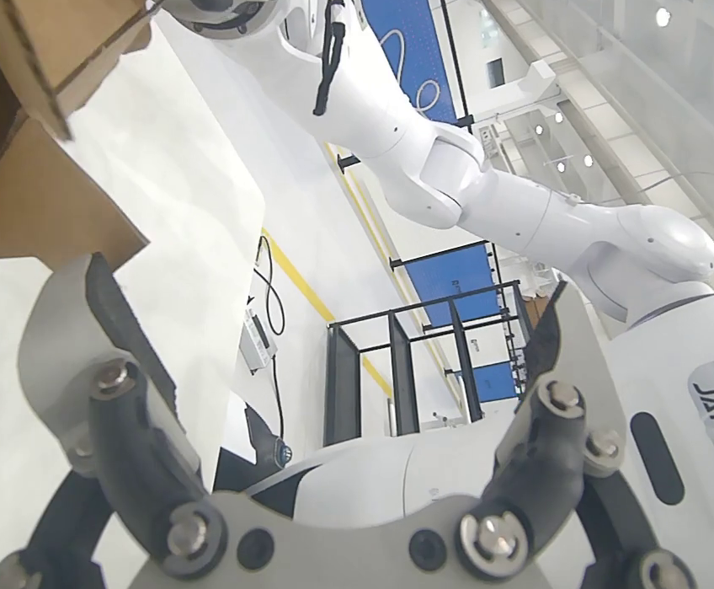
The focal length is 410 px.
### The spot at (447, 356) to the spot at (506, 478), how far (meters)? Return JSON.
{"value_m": 4.37}

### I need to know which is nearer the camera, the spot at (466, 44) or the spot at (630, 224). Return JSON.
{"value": "spot at (630, 224)"}

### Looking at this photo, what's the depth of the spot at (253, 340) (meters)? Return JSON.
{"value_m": 1.50}

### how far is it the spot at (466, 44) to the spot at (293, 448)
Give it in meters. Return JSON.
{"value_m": 5.92}

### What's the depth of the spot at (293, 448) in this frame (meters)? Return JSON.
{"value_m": 1.74}

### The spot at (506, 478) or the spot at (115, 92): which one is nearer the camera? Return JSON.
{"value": "spot at (506, 478)"}

